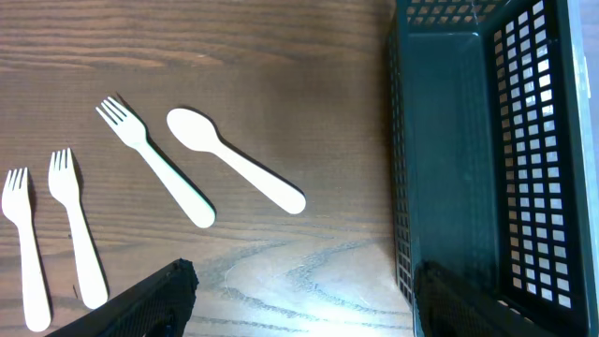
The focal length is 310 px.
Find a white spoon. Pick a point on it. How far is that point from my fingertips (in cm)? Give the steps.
Where the fingertips would meet: pixel (298, 276), depth ≈ 9.5 cm
White spoon: pixel (192, 126), depth ≈ 30.4 cm
Forward = object depth − fingertip depth = 30.4 − 9.5 = 20.9 cm
Right of the fingertips ≈ -10.9 cm
Down from the fingertips ≈ -7.6 cm
Straight-line distance = √(forward² + right² + down²) = √(20.9² + (-10.9)² + (-7.6)²) = 24.8 cm
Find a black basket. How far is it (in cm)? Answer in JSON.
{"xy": [496, 197], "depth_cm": 29.6}
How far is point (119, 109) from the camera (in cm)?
30.7
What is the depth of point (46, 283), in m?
0.30
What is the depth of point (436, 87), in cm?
30.7
